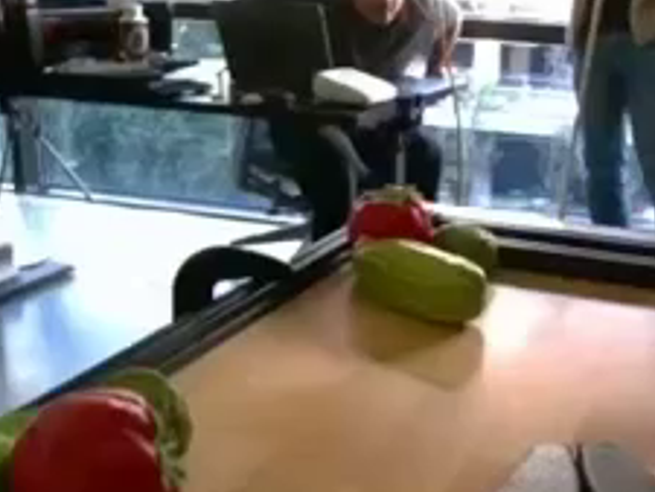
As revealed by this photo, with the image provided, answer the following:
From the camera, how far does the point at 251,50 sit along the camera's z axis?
2.582 meters

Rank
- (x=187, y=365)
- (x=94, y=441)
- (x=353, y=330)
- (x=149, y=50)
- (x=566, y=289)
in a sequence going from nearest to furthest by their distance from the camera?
(x=94, y=441), (x=187, y=365), (x=353, y=330), (x=566, y=289), (x=149, y=50)

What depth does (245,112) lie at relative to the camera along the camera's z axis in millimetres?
2359

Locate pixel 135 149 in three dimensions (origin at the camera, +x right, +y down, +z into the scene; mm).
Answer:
(-828, -417, 4450)

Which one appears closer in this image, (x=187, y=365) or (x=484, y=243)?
(x=187, y=365)

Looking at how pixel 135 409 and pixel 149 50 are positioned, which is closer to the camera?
pixel 135 409

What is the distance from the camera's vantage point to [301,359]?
615 mm

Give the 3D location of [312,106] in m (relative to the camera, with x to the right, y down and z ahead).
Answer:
(-0.024, -0.333, 2.351)

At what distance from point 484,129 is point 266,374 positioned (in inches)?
121.48

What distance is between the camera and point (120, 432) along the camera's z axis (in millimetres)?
400

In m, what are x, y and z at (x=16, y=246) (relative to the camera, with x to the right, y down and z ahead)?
(-1.229, 0.012, 4.071)

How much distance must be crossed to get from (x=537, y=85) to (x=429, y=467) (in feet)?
10.385

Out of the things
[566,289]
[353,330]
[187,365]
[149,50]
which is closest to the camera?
[187,365]

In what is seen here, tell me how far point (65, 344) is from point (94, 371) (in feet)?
8.694

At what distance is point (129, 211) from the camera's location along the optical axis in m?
4.604

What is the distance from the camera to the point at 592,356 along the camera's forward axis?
2.009ft

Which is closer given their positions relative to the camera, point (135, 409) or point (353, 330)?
point (135, 409)

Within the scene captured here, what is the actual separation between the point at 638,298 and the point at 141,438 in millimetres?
456

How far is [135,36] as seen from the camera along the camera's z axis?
111.72 inches

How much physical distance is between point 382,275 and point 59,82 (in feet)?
6.831

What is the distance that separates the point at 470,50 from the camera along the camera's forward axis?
3.552m

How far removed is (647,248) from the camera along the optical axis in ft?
2.556

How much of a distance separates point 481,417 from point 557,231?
1.082 feet
